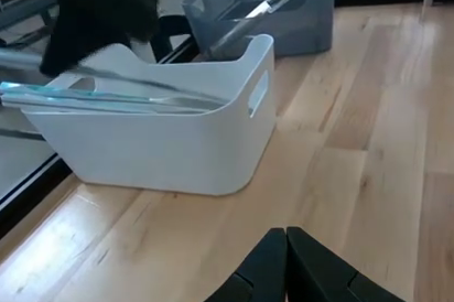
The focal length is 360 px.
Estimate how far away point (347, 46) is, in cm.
46.3
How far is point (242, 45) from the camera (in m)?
0.480
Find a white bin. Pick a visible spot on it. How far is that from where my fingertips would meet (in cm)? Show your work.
Where the fingertips would meet: pixel (289, 246), depth ≈ 11.0 cm
White bin: pixel (183, 152), depth ≈ 26.2 cm
Ahead = object depth - fingertip depth = 26.2 - 11.0 = 15.2 cm
Right of the fingertips ≈ -6.3 cm
Down from the fingertips ≈ -4.2 cm
Distance = sqrt(ahead^2 + right^2 + down^2) = sqrt(15.2^2 + (-6.3)^2 + (-4.2)^2) = 17.0 cm
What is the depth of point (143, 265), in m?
0.251
